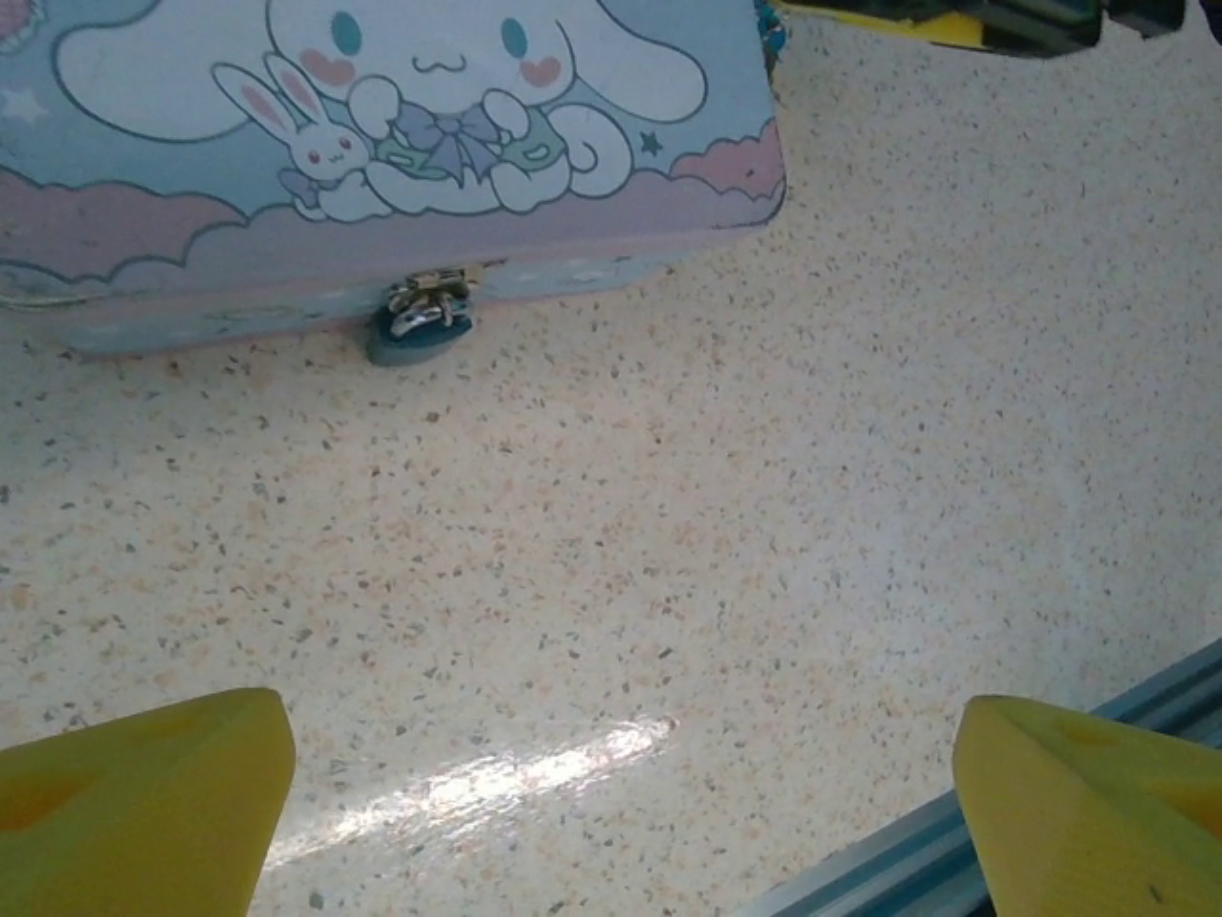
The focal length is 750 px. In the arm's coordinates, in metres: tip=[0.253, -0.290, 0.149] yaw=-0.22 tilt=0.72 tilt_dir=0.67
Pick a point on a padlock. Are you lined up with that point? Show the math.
Padlock: pixel (424, 325)
Where the gripper would land if it went straight down: (394, 601)
Gap right in the picture ~ -0.001 m
Gap up in the picture ~ 0.074 m
Picture right, in the arm's axes = (cos(yaw), sin(yaw)) = (cos(-0.22), sin(-0.22)) = (0.976, -0.218)
Picture up, in the arm's axes = (-sin(yaw), cos(yaw)) = (0.218, 0.976)
Move = gap right * picture right + gap up * picture up = -0.001 * (0.976, -0.218) + 0.074 * (0.218, 0.976) = (0.015, 0.072) m
Goal = tip + move = (0.253, -0.290) + (0.015, 0.072) = (0.268, -0.218) m
Length of the move = sqrt(0.015**2 + 0.072**2) = 0.074 m
Lined up (within 0.02 m)? 0.074 >= 0.02, so no
